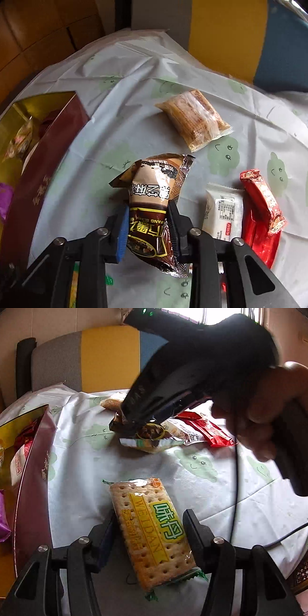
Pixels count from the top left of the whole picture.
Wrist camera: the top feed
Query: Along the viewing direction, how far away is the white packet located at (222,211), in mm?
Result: About 122 mm
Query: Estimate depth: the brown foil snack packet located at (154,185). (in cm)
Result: About 10.8 cm
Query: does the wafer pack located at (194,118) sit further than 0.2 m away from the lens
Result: No
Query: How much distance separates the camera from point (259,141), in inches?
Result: About 6.8 in
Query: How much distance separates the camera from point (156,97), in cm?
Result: About 21.2 cm
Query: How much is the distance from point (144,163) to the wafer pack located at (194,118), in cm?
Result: About 8.9 cm
